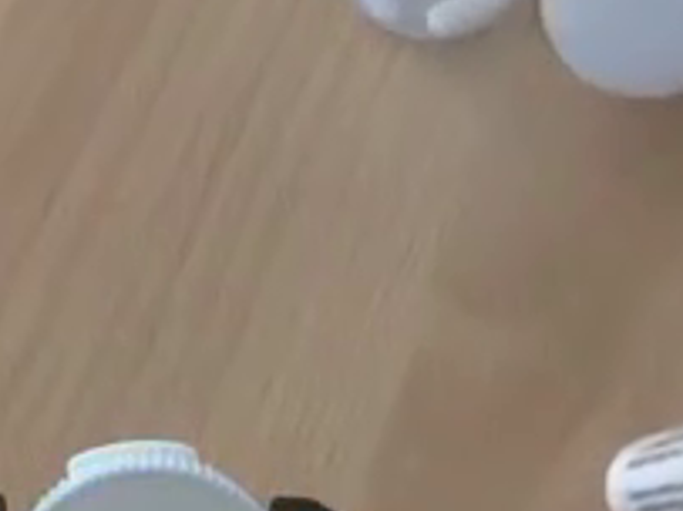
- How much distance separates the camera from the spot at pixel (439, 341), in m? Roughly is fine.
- The distance from the camera to the spot at pixel (439, 341) comes out to 0.18 m.
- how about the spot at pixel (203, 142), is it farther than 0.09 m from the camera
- yep
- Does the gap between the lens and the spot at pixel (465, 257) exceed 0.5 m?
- nope
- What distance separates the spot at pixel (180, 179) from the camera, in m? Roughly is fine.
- The depth of the spot at pixel (180, 179) is 0.18 m.
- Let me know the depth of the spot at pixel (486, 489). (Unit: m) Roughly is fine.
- The spot at pixel (486, 489) lies at roughly 0.18 m from the camera.
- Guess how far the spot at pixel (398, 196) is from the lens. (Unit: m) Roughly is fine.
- The distance between the lens and the spot at pixel (398, 196) is 0.19 m.
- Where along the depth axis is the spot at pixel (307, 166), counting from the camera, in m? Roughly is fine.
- The distance between the lens and the spot at pixel (307, 166) is 0.19 m.
